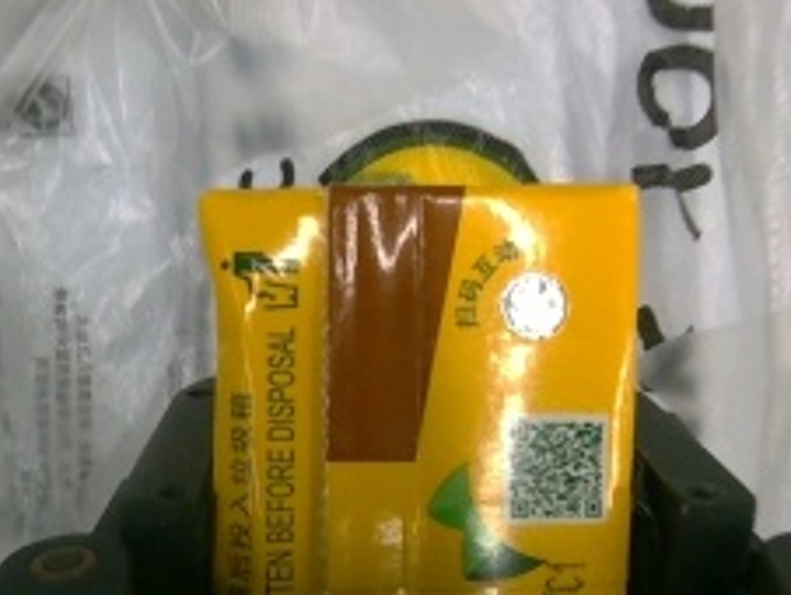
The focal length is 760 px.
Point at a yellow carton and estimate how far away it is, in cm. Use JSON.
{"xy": [421, 400], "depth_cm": 6.8}
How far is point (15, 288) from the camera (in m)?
0.195
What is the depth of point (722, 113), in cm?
19.2
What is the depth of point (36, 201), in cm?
19.4
